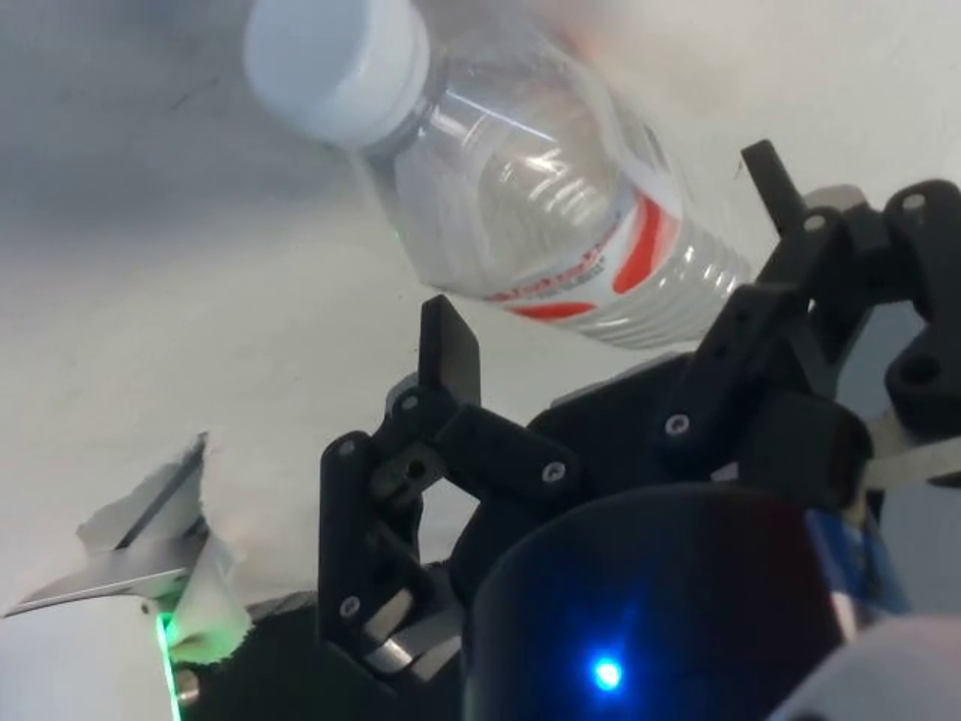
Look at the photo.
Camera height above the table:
6.0in.
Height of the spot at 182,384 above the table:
0.0in.
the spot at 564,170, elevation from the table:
2.2in.
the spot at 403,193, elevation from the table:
2.1in.
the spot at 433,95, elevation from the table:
1.8in.
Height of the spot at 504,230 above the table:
2.4in.
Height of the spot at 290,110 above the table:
1.8in.
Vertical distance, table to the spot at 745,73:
0.0in.
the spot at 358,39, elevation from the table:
1.8in.
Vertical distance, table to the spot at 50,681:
2.3in.
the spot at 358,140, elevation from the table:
2.0in.
